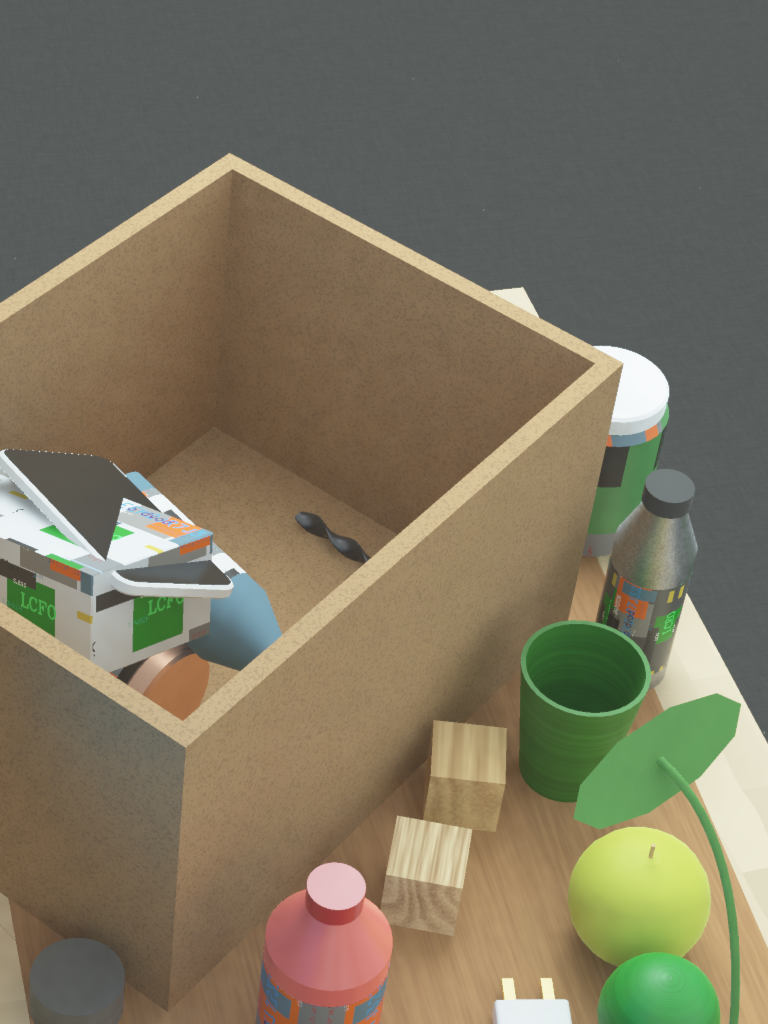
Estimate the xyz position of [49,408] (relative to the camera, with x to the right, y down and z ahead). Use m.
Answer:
(-0.205, -0.063, 1.503)

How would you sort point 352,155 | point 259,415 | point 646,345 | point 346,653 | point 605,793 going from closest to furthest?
1. point 605,793
2. point 346,653
3. point 259,415
4. point 646,345
5. point 352,155

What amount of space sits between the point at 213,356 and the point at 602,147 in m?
1.860

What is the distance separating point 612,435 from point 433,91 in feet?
6.506

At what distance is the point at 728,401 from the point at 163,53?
100.0cm

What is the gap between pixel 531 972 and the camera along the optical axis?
1.387m

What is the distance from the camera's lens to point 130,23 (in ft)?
11.543

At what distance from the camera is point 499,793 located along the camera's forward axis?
4.707 feet

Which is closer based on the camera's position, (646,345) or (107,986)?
(107,986)

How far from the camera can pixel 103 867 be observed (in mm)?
1303

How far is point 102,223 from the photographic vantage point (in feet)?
10.399

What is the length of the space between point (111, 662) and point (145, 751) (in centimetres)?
10.9

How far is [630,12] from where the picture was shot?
3677 millimetres

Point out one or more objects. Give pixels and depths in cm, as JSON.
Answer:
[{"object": "cup", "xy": [581, 683], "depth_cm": 149.1}, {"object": "bottle", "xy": [325, 954], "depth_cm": 124.2}]

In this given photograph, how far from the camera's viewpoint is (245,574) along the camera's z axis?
142.9 cm

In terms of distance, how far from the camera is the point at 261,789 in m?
1.299

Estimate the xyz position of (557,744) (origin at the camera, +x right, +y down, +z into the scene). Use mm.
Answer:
(102, 136, 1438)

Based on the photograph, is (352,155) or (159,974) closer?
(159,974)
